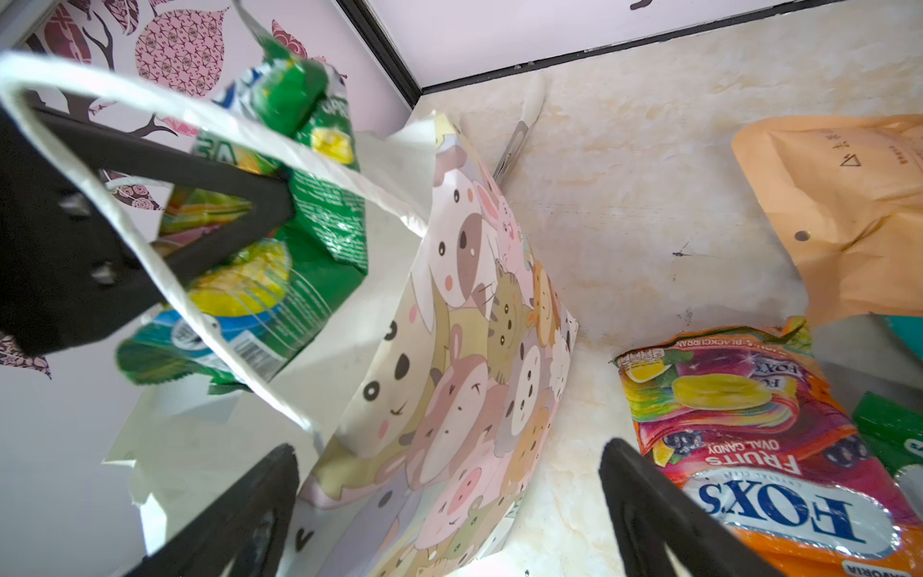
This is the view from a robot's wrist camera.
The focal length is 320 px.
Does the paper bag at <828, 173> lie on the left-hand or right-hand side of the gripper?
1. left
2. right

2.

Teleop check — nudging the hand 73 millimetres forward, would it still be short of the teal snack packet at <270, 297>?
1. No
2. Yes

1.

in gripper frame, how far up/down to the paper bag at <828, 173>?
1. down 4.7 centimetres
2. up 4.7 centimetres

2.

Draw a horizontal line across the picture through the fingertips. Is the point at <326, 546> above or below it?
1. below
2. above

1.

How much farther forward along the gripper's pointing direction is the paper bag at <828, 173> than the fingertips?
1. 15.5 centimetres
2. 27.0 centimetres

1.

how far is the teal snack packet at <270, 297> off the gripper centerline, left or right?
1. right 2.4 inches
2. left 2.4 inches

2.

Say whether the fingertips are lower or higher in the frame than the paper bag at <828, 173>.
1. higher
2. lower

2.

